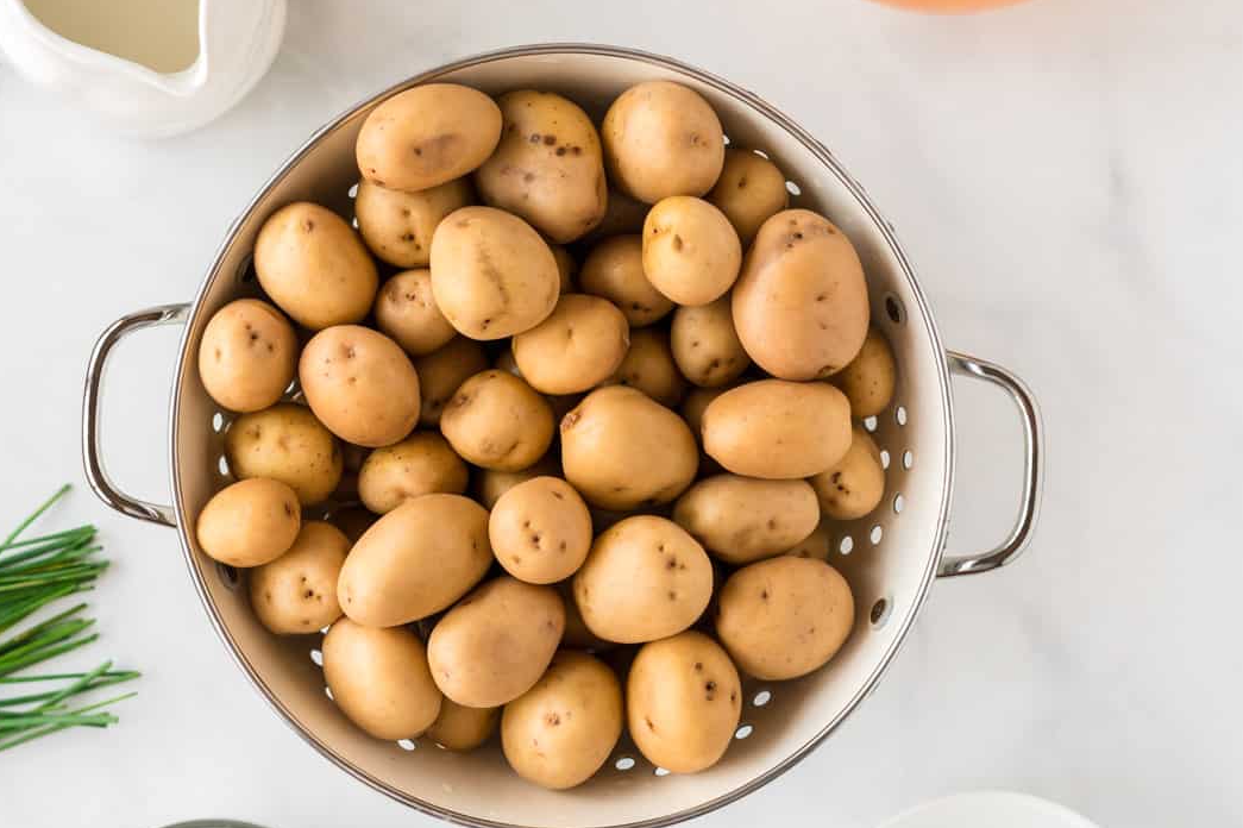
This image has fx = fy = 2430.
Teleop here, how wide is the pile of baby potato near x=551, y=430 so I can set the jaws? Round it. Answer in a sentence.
The width across the pile of baby potato near x=551, y=430 works out to 0.20 m.

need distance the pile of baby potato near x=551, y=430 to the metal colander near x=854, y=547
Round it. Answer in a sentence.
The pile of baby potato near x=551, y=430 and the metal colander near x=854, y=547 sit about 0.11 m from each other.

